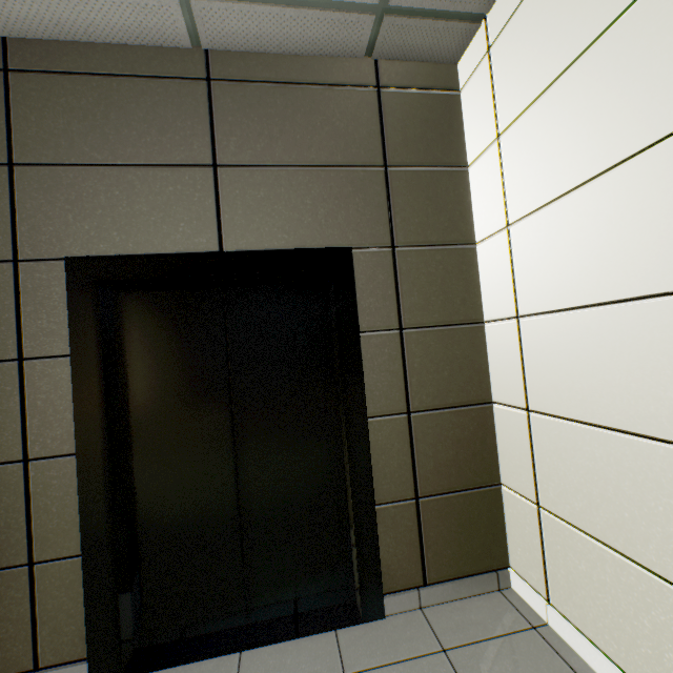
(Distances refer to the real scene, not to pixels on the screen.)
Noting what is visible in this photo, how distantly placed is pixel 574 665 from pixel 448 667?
0.56 metres

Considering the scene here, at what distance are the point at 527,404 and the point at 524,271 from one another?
0.70 meters

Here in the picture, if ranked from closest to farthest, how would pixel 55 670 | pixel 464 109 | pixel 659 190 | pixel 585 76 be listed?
pixel 659 190 < pixel 585 76 < pixel 55 670 < pixel 464 109

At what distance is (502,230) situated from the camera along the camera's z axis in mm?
1887

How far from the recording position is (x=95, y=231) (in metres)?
1.77

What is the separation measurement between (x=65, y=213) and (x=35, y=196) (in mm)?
166

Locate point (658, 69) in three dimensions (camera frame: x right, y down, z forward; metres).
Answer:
(1.04, -0.86, 1.09)

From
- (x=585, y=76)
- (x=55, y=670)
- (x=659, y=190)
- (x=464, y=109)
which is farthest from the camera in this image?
(x=464, y=109)

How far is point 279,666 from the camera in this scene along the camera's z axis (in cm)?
165

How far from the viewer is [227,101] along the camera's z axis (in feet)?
6.31

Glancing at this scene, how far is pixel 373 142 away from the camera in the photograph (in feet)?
6.75

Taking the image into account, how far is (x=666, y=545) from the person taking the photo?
46.5 inches

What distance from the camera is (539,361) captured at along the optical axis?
169 cm

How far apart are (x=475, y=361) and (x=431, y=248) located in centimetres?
75

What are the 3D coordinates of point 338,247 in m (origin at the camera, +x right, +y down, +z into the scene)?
(0.01, -0.52, 1.95)

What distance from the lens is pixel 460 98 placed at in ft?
7.12

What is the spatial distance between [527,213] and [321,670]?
2445 millimetres

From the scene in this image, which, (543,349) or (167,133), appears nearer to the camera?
(543,349)

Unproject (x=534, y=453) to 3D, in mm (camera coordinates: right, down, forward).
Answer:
(1045, 618, 1774)

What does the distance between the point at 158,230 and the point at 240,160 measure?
608 mm

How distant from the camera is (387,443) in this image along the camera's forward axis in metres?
1.97

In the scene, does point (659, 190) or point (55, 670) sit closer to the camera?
point (659, 190)
